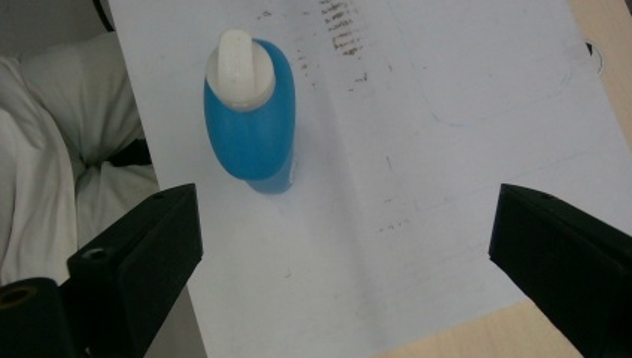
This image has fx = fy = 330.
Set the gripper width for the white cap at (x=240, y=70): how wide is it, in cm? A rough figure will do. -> About 3 centimetres
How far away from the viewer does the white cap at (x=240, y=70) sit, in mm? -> About 149 millimetres
